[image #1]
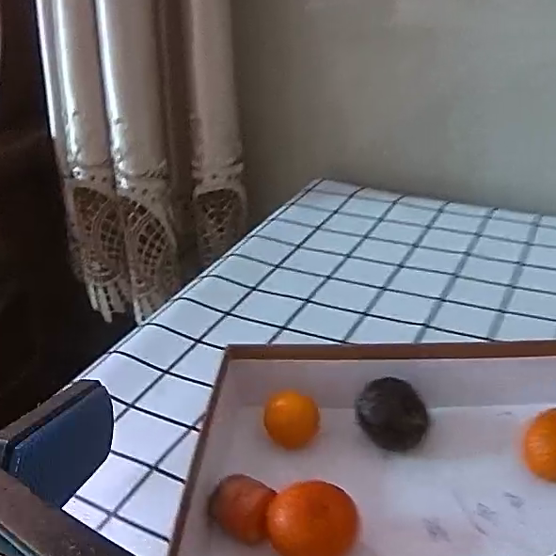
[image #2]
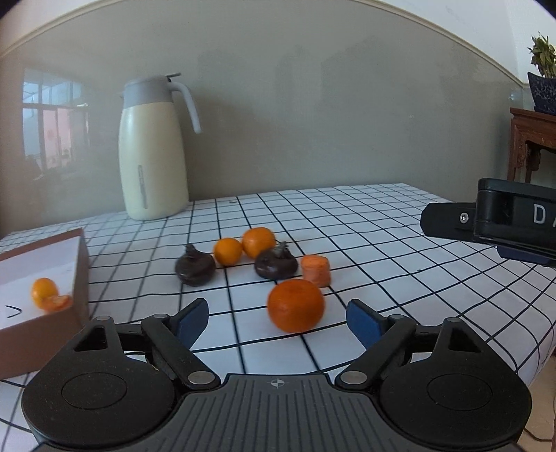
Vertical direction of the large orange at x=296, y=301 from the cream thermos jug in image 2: down
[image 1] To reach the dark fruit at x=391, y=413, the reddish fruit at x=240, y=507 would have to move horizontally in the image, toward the right.
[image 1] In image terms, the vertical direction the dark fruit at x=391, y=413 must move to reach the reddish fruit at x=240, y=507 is down.
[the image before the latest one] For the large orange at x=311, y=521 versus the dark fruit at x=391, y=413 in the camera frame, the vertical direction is down.
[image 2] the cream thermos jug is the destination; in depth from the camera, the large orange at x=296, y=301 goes farther
